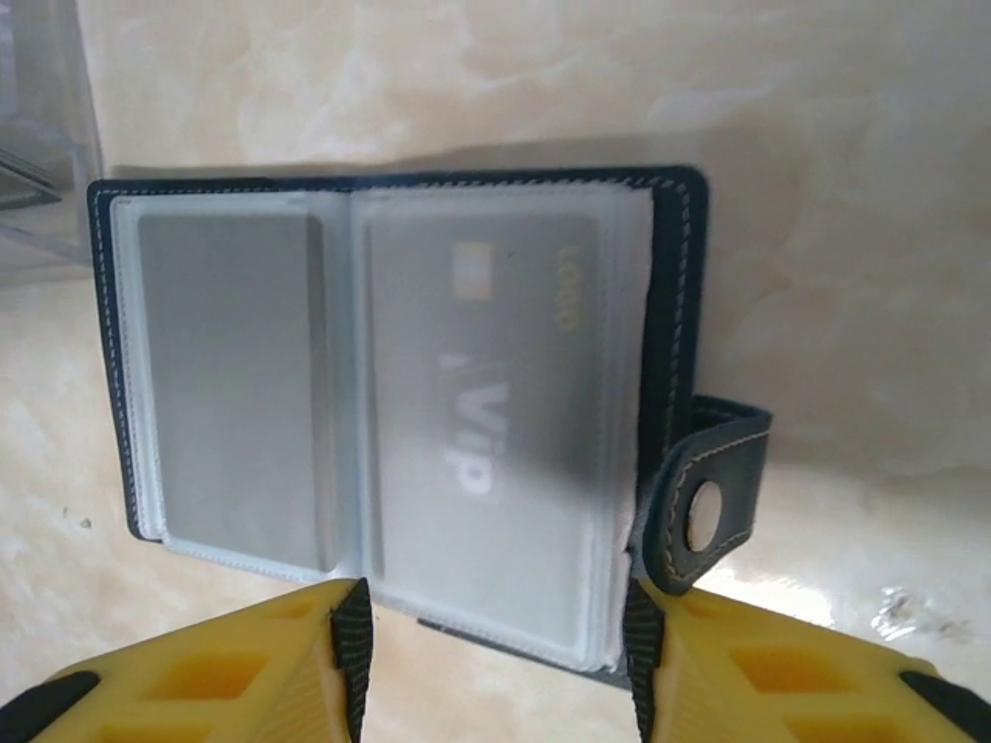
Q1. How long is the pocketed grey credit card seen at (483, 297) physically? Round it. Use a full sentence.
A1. In the real world, the longest dimension of the pocketed grey credit card seen at (483, 297) is about 9 centimetres.

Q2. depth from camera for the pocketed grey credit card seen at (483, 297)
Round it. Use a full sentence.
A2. From the lens, the pocketed grey credit card seen at (483, 297) is about 12 centimetres away.

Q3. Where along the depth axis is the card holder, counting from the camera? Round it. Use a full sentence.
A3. The distance from the camera to the card holder is 13 centimetres.

